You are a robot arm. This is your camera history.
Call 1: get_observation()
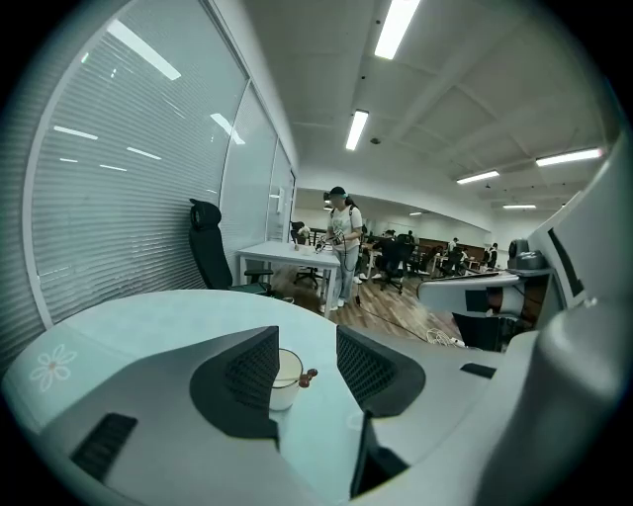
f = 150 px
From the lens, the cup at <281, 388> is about 0.5 feet away.
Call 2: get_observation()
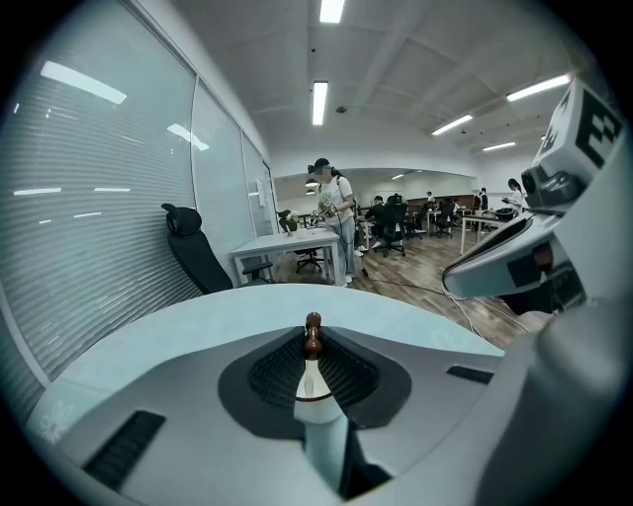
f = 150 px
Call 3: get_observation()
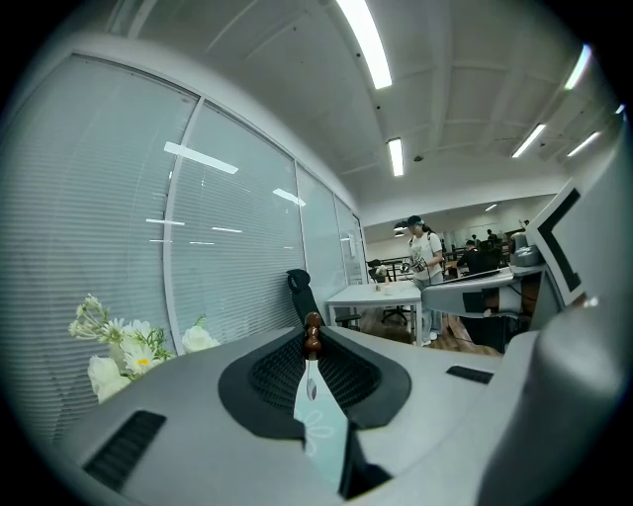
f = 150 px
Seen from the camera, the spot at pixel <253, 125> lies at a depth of 3.3 feet.
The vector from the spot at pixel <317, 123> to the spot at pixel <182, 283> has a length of 9.6 feet.
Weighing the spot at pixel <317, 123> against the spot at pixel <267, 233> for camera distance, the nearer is the spot at pixel <267, 233>.
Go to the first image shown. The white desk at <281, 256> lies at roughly 4.5 feet from the camera.
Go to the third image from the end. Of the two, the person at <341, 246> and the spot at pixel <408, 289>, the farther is the spot at pixel <408, 289>.
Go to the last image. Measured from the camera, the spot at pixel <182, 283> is 1.8 feet away.
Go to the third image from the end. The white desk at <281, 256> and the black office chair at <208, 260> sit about 2.4 feet from each other.
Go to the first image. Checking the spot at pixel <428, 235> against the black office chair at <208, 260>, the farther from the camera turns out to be the spot at pixel <428, 235>.
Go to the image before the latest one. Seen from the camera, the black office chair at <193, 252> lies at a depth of 2.1 feet.
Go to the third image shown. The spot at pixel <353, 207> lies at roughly 12.0 feet from the camera.
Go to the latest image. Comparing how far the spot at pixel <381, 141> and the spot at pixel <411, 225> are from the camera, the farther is the spot at pixel <381, 141>.
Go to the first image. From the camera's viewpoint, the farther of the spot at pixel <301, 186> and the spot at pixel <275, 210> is the spot at pixel <301, 186>.
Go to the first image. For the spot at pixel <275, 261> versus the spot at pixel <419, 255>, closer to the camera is the spot at pixel <275, 261>.
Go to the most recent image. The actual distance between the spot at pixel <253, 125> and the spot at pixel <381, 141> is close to 9.5 feet.
